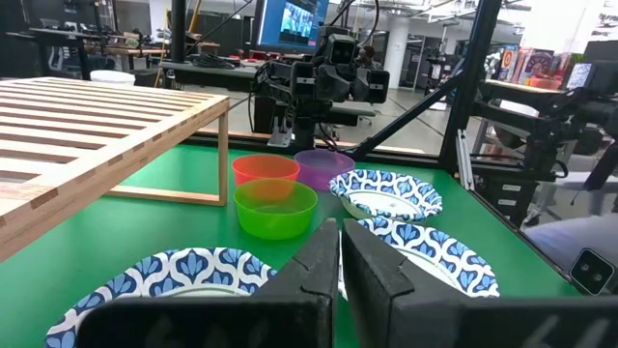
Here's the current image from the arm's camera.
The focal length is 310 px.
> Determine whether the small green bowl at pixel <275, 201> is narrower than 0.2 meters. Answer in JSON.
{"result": true}
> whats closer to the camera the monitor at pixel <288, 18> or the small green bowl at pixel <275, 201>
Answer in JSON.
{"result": "small green bowl"}
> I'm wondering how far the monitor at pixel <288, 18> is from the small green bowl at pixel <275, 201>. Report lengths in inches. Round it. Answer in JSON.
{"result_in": 33}
